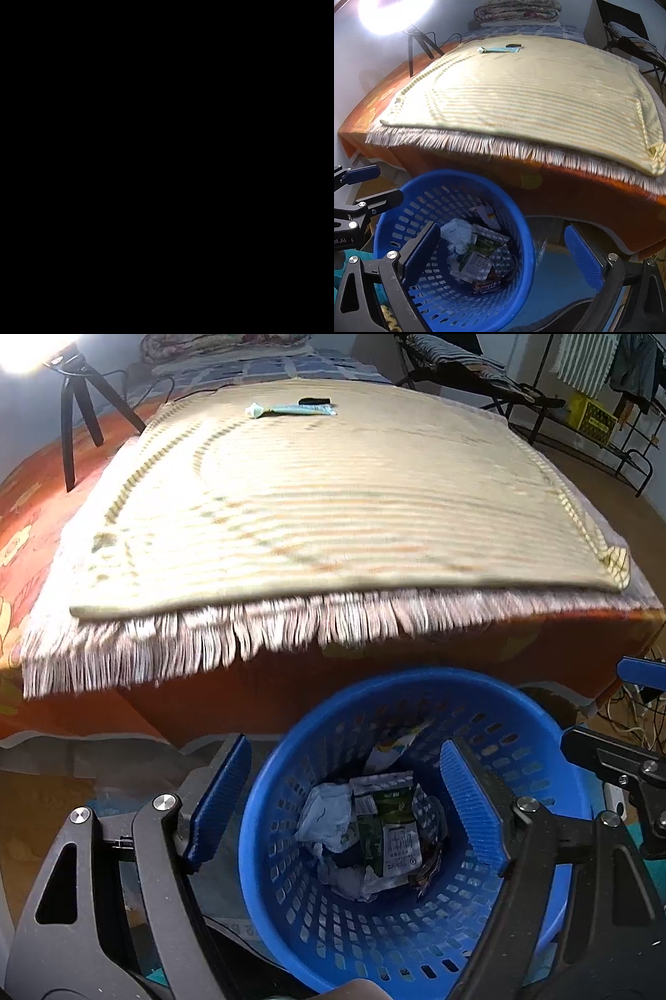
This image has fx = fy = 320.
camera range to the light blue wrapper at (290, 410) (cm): 28
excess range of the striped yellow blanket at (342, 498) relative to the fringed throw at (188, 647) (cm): 5
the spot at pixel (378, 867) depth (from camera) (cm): 30
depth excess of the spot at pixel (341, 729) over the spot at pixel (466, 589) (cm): 5
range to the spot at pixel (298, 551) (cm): 18
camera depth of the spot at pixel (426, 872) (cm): 31
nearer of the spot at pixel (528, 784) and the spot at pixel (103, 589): spot at pixel (103, 589)
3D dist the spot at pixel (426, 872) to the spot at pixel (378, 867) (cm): 7
